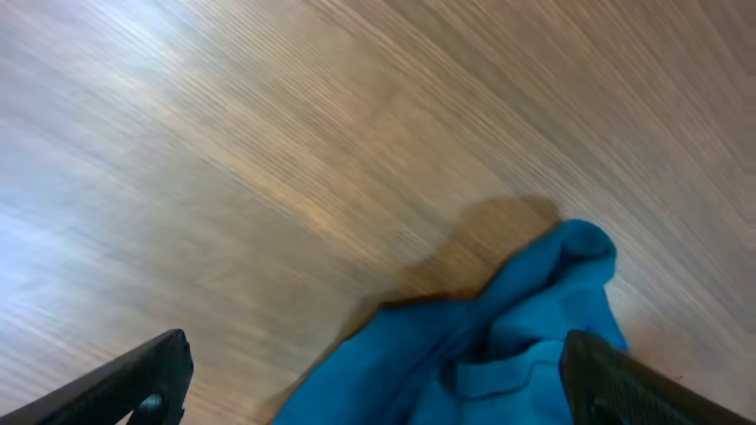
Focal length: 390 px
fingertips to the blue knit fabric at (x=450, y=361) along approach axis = 13.0 cm
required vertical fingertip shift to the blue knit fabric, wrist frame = down 14.5 cm
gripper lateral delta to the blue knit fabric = right 5.2 cm
